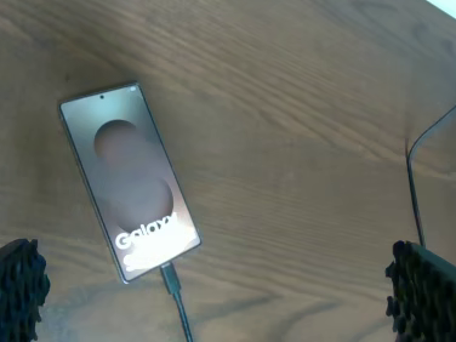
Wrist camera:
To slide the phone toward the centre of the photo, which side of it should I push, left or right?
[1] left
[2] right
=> 1
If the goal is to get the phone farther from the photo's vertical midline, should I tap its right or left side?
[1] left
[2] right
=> 2
